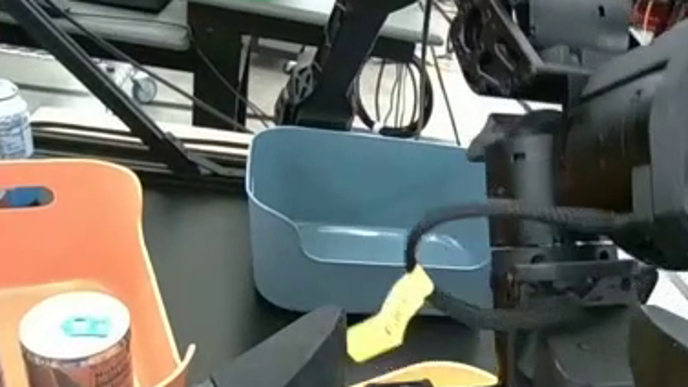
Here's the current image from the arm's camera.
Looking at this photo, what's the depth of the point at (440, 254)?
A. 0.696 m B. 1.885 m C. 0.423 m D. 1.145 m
A
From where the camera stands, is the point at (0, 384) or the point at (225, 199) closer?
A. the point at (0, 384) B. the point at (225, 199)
A
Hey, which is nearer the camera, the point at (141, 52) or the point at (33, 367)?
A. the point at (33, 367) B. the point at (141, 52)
A
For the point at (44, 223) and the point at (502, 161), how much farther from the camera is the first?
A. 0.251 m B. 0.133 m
A
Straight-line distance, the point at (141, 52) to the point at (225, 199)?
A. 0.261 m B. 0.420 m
B
